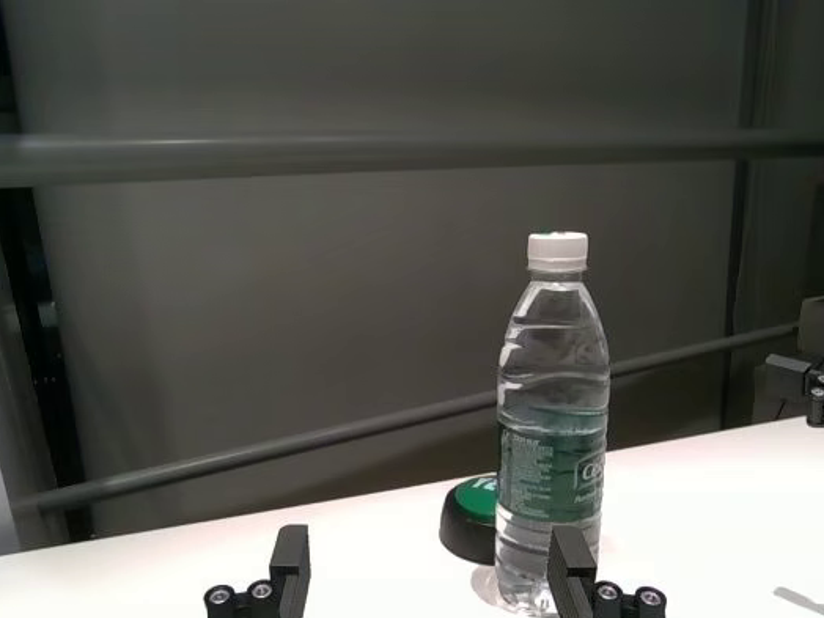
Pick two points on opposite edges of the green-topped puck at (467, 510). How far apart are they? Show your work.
Real size ≈ 6.0 cm
Opposite edges: (465, 558), (469, 479)
Apparent size = √((469 - 465)² + (558 - 479)²) = 79 px
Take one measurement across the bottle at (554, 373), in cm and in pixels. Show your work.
Real size ≈ 22.1 cm
Opposite edges: (549, 615), (557, 233)
Apparent size = √((557 - 549)² + (615 - 233)²) = 382 px
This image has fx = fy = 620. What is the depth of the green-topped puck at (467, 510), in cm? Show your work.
Distance = focal length · real size / apparent size = 620 · 6.0 / 79 = 47.1 cm
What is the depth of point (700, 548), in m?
0.434
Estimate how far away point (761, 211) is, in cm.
131.1
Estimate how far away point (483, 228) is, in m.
1.017
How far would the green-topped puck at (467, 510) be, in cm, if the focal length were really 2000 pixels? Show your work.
Distance = focal length · real size / apparent size = 2000 · 6.0 / 79 = 151.9 cm
